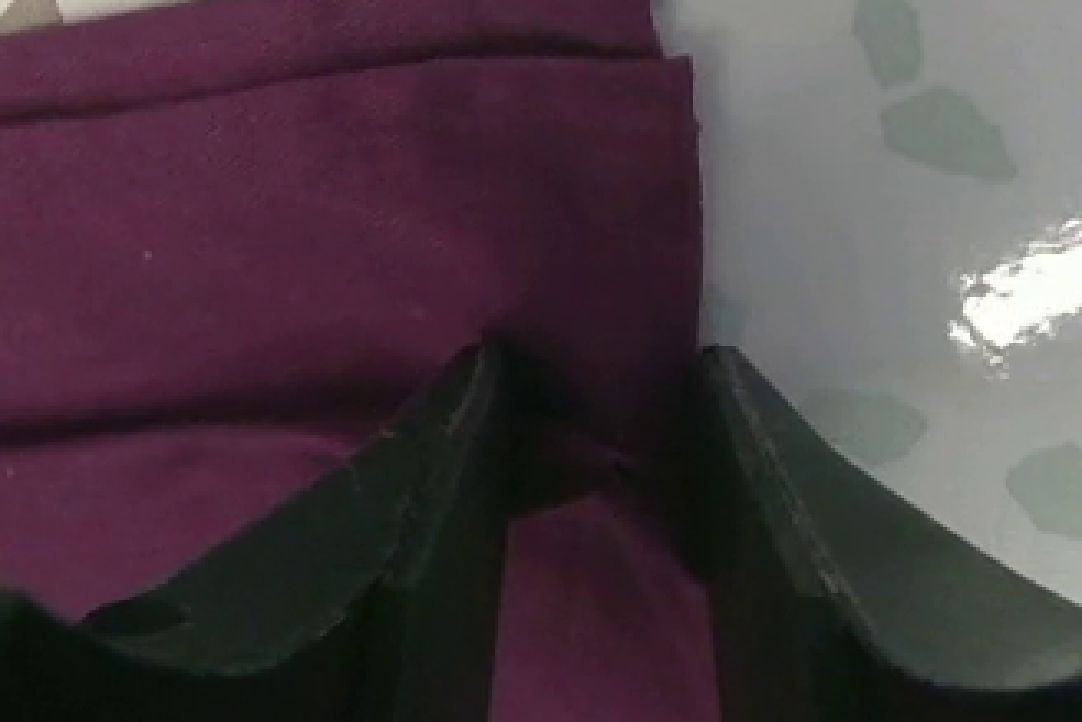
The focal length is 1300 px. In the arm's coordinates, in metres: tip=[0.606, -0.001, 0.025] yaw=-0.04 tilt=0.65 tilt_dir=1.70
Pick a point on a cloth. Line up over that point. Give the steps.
Cloth: pixel (28, 308)
Spot straight below the gripper: (601, 376)
Error right in the picture ≈ -0.068 m
Error up in the picture ≈ 0.006 m
Picture right, in the arm's axes = (cos(yaw), sin(yaw)) = (cos(-0.04), sin(-0.04)) = (0.999, -0.040)
Picture up, in the arm's axes = (-sin(yaw), cos(yaw)) = (0.040, 0.999)
Move = error right × picture right + error up × picture up = -0.068 × (0.999, -0.040) + 0.006 × (0.040, 0.999) = (-0.068, 0.009) m
Target = tip + move = (0.606, -0.001) + (-0.068, 0.009) = (0.538, 0.008) m
Length of the move = √((-0.068)² + 0.009²) = 0.069 m
Lined up before the move (within 0.02 m)? 0.069 ≥ 0.02, so no
